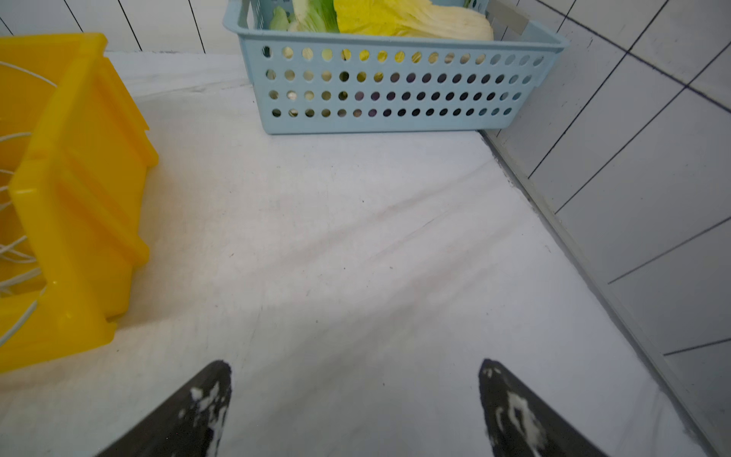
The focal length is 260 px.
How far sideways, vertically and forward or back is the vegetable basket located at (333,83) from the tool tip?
Left by 2.0 cm, up by 9.4 cm, forward by 18.0 cm.
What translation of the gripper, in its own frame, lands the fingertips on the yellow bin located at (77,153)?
Left by 13.4 cm, up by 6.4 cm, forward by 6.1 cm.
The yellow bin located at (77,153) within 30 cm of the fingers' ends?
Yes.
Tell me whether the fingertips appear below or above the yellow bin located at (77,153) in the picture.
Below.
